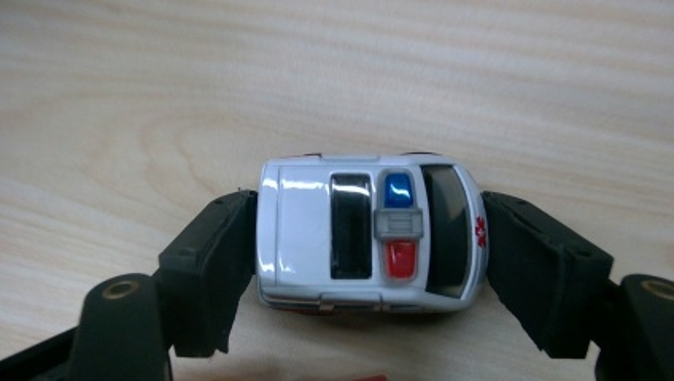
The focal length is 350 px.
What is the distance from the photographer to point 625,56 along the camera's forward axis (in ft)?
0.376

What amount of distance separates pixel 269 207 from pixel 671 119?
0.432 feet

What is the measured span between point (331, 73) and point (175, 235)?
73mm

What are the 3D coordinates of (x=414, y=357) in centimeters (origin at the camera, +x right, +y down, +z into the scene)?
(2.3, 5.0, 10.3)

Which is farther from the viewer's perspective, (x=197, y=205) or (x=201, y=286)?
(x=197, y=205)

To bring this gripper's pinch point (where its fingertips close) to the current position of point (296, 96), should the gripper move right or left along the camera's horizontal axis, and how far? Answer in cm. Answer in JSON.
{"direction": "left", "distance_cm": 2.2}

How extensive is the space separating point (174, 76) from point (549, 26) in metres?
0.129

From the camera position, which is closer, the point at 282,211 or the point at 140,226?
the point at 282,211

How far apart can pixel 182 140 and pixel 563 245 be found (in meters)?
0.109

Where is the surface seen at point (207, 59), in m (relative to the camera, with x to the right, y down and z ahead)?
(-0.044, -0.045, 0.118)

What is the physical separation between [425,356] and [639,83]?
113 millimetres

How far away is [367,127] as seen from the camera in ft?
0.371

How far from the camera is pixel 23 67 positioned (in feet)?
0.391

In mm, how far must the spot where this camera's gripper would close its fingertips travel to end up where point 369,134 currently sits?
25

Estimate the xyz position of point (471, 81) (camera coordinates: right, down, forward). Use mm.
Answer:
(45, -36, 115)

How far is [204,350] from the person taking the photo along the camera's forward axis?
63mm

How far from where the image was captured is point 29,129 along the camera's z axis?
0.380 feet

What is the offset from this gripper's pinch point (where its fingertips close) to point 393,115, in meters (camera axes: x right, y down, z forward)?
(0.010, -0.031, 0.001)

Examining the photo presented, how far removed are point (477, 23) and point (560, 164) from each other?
0.055m

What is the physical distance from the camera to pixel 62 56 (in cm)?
12.0

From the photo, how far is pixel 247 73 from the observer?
117mm

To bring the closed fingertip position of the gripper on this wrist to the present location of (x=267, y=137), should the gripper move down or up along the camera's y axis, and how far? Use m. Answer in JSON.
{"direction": "up", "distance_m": 0.024}

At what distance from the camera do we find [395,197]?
65 mm

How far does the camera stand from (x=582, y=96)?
113mm

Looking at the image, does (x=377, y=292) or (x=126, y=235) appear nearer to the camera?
(x=377, y=292)
